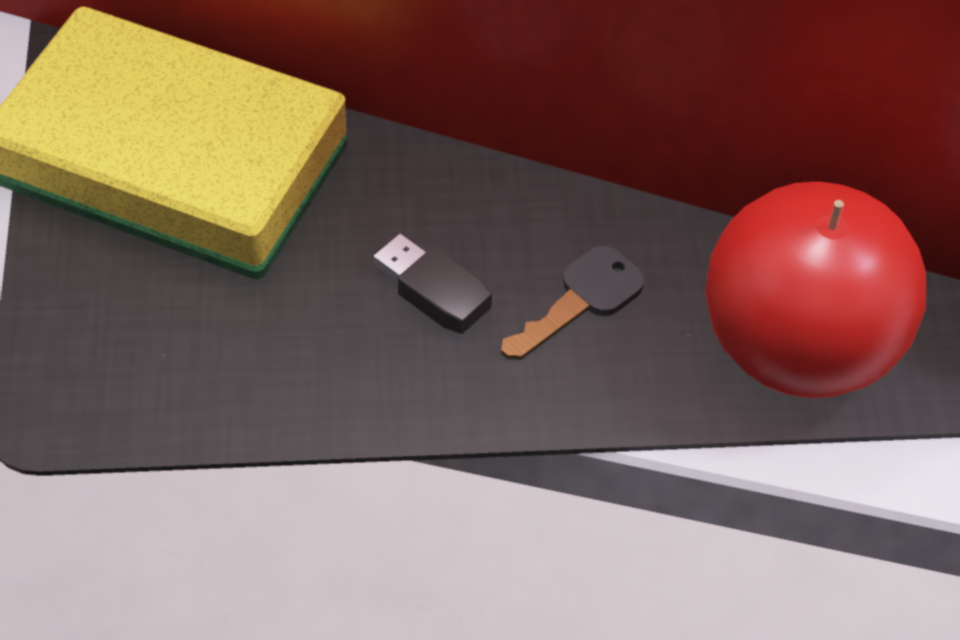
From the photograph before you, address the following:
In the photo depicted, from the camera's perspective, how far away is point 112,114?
586mm

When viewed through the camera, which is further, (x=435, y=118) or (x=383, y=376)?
(x=435, y=118)

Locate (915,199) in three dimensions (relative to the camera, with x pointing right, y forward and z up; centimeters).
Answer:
(13.1, 56.6, 3.6)

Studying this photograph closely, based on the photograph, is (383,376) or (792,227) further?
(383,376)

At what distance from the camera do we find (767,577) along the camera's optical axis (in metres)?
1.487

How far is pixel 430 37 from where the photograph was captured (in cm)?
58.3

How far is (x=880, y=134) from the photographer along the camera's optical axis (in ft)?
1.803

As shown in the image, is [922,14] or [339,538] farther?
[339,538]

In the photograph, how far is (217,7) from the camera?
0.606 meters

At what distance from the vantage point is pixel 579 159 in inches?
23.75

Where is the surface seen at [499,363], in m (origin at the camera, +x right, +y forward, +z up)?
(0.006, 0.564, -0.013)

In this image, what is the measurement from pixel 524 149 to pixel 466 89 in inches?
1.14

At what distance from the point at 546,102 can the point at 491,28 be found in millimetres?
32

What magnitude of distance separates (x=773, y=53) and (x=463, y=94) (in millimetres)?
107

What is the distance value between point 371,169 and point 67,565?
0.950 m

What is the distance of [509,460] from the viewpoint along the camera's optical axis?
1.846 feet

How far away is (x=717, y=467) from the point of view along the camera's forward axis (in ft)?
1.796
